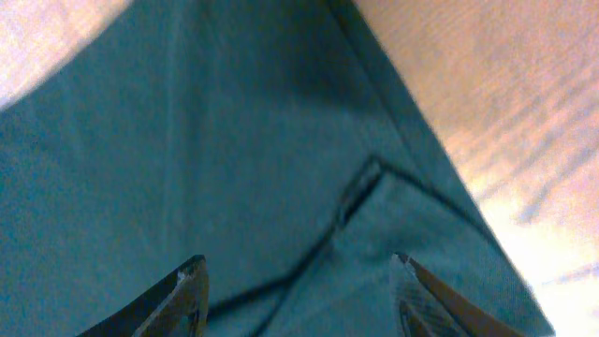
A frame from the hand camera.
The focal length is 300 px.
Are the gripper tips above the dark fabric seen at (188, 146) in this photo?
No.
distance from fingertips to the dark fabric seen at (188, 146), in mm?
141 mm.
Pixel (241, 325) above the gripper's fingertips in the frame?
No.
